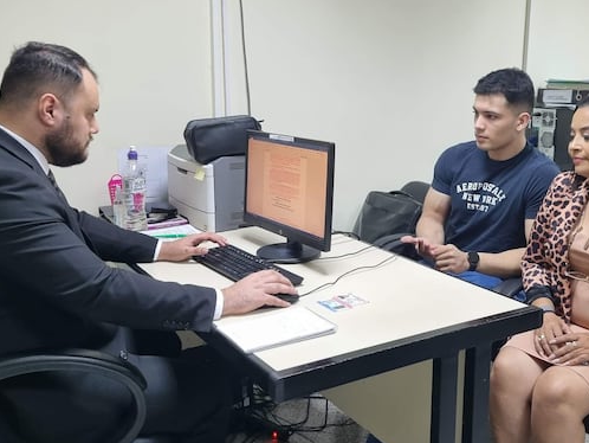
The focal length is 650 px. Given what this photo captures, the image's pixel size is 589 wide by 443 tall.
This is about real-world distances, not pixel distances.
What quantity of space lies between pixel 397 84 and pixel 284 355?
7.27ft

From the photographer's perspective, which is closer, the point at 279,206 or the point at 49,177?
the point at 49,177

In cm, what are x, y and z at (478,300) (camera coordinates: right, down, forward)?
(47, 20, 163)

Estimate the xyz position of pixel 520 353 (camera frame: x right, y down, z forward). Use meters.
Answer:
(0.64, 0.37, 1.78)

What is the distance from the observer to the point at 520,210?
221cm

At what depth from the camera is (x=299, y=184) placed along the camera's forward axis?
193 cm

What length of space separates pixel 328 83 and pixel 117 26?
0.97 meters

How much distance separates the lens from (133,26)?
2.60 metres

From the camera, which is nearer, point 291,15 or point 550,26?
point 291,15

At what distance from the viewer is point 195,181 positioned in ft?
7.79

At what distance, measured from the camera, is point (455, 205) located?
2.37 m

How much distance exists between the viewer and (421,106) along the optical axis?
3351mm

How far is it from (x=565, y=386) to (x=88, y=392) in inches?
44.6

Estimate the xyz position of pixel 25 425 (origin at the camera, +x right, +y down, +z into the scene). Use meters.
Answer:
(-0.54, 0.41, 1.41)

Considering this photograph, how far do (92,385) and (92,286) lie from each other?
22 centimetres

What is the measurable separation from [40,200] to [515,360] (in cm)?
126

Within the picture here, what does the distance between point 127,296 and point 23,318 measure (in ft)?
0.68

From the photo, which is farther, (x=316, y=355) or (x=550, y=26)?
(x=550, y=26)

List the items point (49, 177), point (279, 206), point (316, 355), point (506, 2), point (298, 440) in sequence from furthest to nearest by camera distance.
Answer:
1. point (506, 2)
2. point (298, 440)
3. point (279, 206)
4. point (49, 177)
5. point (316, 355)

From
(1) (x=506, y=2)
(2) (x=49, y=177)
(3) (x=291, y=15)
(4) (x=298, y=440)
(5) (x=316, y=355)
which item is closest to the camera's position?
(5) (x=316, y=355)

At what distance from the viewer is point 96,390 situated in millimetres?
1449

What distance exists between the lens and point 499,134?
2204mm

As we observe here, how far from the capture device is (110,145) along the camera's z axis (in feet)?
8.67
